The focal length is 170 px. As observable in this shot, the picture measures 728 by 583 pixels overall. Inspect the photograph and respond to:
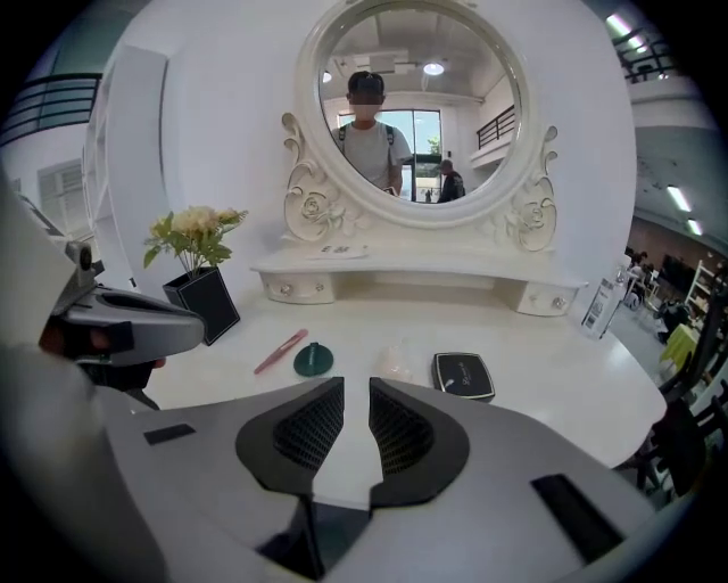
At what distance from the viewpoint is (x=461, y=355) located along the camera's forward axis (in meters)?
0.195

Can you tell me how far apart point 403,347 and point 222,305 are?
0.325m

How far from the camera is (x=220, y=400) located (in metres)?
0.163

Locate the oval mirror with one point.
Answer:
(415, 104)

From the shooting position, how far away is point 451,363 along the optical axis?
0.186 m

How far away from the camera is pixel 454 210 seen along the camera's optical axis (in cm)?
30.9

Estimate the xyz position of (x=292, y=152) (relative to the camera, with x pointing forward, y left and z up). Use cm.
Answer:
(30.7, 15.6, 31.5)

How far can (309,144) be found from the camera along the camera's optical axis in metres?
0.285

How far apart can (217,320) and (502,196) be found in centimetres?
60.9

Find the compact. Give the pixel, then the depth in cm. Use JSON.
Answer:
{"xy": [463, 375], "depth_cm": 17.0}

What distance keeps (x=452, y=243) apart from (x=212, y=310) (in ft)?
1.627

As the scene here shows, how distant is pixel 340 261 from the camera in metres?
0.304

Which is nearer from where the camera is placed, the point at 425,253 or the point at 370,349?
the point at 370,349

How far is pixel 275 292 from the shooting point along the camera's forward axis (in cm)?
35.2

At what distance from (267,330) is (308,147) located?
382mm

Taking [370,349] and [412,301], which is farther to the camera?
[412,301]

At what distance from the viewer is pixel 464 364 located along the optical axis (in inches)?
7.16

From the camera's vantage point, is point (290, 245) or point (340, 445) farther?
point (290, 245)

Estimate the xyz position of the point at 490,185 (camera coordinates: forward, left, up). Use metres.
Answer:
(0.283, -0.274, 0.231)
